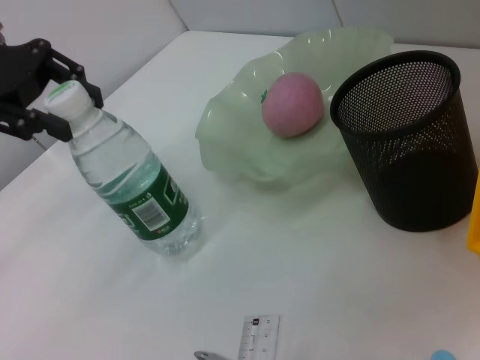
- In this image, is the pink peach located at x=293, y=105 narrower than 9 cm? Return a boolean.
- True
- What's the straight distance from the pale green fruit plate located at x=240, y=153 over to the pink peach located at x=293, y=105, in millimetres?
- 79 mm.
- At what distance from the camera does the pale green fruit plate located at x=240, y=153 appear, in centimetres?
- 48.7 cm.
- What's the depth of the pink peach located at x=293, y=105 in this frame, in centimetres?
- 44.9 cm.
